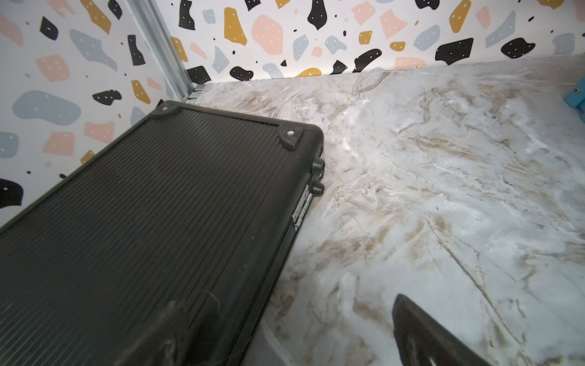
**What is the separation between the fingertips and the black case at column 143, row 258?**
around 9.7 centimeters

